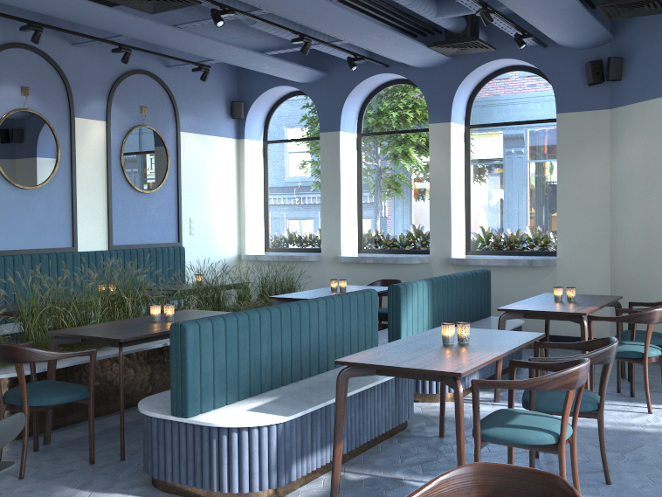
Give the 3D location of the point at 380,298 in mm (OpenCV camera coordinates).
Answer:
(565, 571, 8909)

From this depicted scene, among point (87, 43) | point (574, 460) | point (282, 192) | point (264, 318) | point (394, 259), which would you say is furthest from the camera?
point (282, 192)

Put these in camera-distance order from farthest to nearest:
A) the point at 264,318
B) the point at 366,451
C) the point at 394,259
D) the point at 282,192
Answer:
the point at 282,192 → the point at 394,259 → the point at 366,451 → the point at 264,318

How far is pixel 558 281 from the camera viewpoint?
9098mm

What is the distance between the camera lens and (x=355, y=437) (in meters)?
4.77

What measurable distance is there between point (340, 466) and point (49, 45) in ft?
20.8

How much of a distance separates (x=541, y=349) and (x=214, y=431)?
7.03ft

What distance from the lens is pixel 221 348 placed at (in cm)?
426

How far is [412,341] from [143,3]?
4233mm

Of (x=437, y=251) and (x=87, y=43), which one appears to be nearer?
(x=87, y=43)

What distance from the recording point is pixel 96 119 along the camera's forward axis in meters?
9.00

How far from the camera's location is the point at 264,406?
14.1ft

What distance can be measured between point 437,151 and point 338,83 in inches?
68.4

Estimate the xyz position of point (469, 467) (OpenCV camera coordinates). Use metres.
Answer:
(0.39, 0.62, 2.21)

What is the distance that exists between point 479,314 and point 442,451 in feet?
10.1

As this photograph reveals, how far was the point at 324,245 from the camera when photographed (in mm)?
10688

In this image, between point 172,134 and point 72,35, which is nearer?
point 72,35

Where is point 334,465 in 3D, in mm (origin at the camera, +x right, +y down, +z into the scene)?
(20, 1121, 4019)

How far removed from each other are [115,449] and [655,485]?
3.27m

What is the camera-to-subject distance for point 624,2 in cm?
694

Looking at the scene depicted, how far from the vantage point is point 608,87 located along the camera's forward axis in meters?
8.74

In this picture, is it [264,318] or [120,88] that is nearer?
[264,318]

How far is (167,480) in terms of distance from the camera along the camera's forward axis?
4157mm
